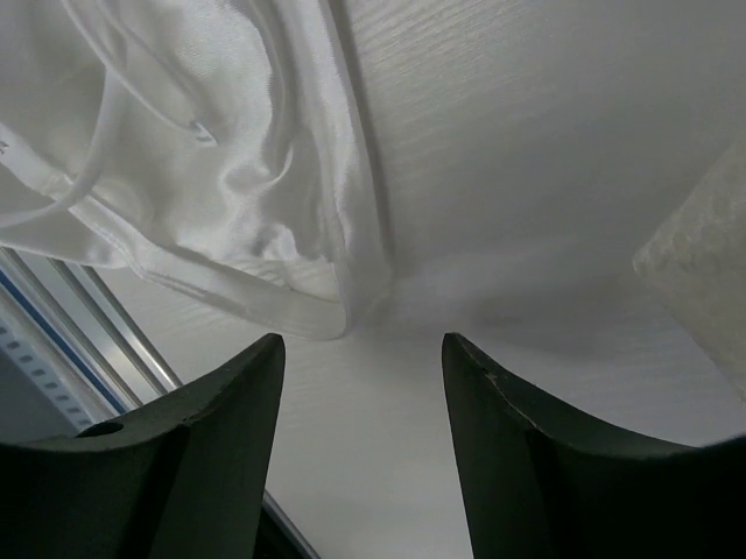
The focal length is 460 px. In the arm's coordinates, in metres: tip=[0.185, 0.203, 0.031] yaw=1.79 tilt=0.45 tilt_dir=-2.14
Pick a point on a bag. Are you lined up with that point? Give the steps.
Bag: pixel (188, 133)
Going straight down, the gripper lands at: (380, 311)
Error right in the picture ≈ -0.051 m
Error up in the picture ≈ 0.065 m
Picture right, in the arm's axes = (cos(yaw), sin(yaw)) = (cos(1.79), sin(1.79)) = (-0.217, 0.976)
Picture up, in the arm's axes = (-sin(yaw), cos(yaw)) = (-0.976, -0.217)
Move = error right × picture right + error up × picture up = -0.051 × (-0.217, 0.976) + 0.065 × (-0.976, -0.217) = (-0.052, -0.064) m
Target = tip + move = (0.185, 0.203) + (-0.052, -0.064) = (0.133, 0.139) m
Length of the move = √((-0.052)² + (-0.064)²) = 0.082 m
Lined up (within 0.02 m)? 0.082 ≥ 0.02, so no
